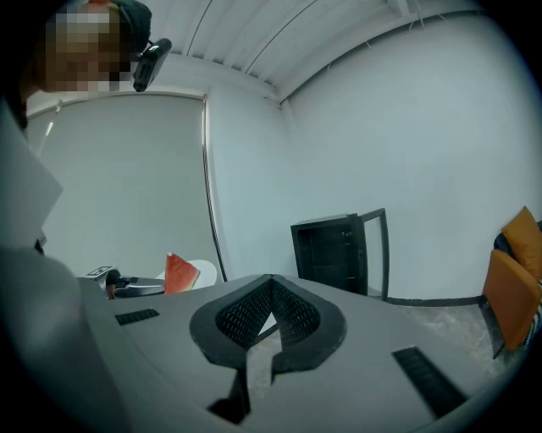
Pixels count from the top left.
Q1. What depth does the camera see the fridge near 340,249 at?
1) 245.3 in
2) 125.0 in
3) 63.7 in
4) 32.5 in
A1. 4

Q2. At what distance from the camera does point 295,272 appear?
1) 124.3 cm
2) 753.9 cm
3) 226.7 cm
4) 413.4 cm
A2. 1

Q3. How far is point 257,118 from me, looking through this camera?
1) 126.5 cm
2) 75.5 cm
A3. 1

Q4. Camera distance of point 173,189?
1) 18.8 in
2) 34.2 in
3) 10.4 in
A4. 2

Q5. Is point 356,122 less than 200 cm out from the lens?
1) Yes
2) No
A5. 1

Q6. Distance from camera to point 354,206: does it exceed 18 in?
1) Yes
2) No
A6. 1

